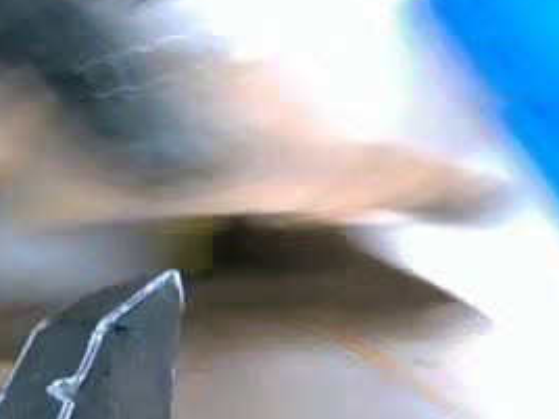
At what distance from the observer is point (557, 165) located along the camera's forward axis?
1.628 feet

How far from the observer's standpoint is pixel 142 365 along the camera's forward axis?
3.47 inches

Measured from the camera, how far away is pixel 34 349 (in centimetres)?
7.6

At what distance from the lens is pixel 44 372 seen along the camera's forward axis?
0.238ft

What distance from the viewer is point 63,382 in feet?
0.232

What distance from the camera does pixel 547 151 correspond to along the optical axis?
50.7 centimetres

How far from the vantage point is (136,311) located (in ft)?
0.284

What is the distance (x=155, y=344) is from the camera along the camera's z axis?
0.310 feet

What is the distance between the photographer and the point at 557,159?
0.500 metres
